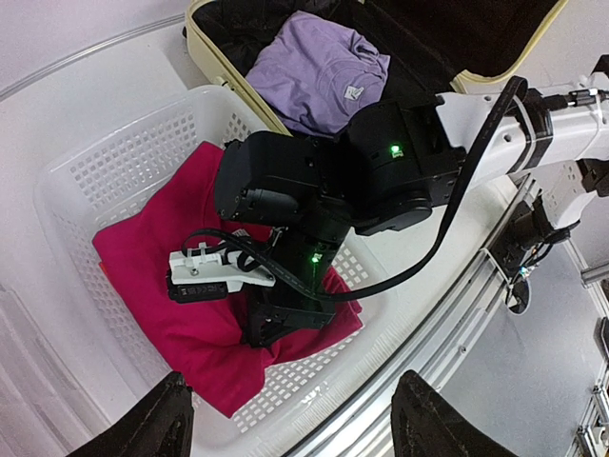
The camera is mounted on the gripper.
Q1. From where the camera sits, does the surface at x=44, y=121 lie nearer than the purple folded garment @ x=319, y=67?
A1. Yes.

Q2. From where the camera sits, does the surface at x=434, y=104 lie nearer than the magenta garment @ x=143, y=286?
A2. Yes.

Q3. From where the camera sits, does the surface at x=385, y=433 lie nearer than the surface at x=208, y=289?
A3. No.

